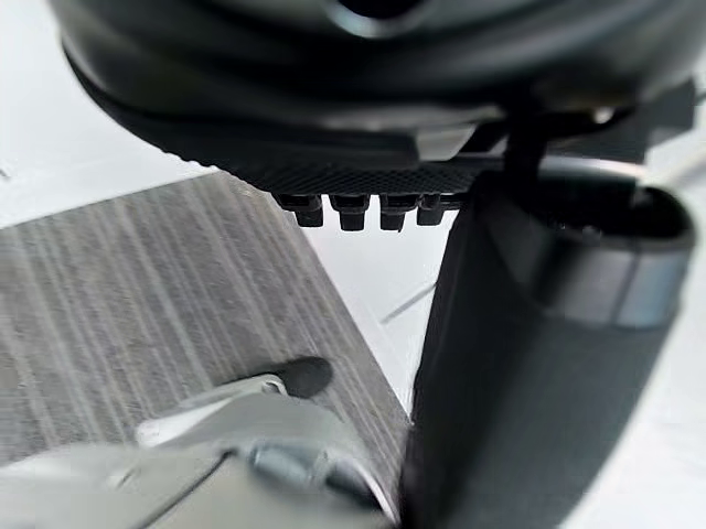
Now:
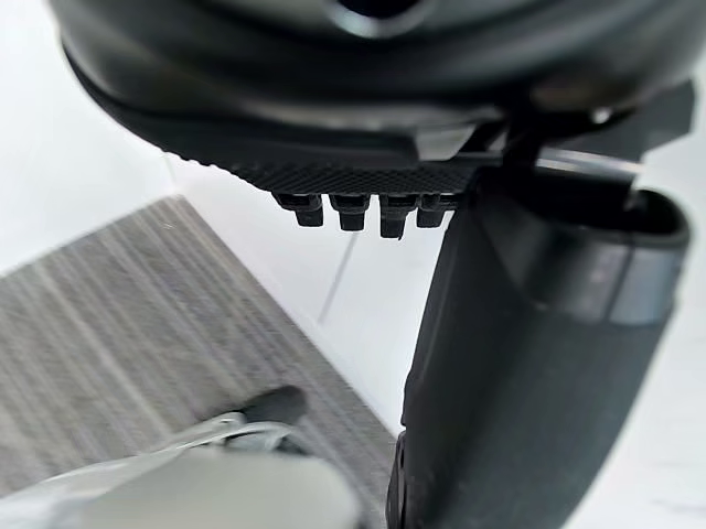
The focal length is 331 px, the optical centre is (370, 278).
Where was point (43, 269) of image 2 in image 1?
[123, 208]
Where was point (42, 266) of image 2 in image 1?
[123, 204]
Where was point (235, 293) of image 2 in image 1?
[298, 273]
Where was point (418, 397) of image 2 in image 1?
on the gripper
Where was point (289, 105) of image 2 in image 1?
moved
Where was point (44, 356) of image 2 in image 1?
[110, 294]
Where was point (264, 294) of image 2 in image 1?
[325, 280]
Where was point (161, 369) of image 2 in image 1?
[218, 331]
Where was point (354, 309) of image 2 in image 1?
hidden
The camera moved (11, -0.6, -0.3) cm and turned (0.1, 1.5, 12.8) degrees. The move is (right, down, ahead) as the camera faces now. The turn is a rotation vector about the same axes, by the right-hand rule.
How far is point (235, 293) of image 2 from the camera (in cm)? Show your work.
In image 1: (298, 273)
Lens distortion: small
Without the rotation = (298, 273) rotated by (-0.1, -1.5, -12.8) degrees = (290, 291)
Parallax in x = 290 - 235 = 55 px
Pixels from centre = 290 - 370 = -80 px
Depth = (focal length × move right - pixels from centre × move ahead) / parallax = (331 × 11 - (-80) × (-0.3)) / 55 = (3641 - 24) / 55 = 3617 / 55 = 65.8 cm
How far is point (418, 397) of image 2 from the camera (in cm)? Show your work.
In image 1: it moves with the camera, so can't triangulate
Depth by eye ≈ 6.5 cm
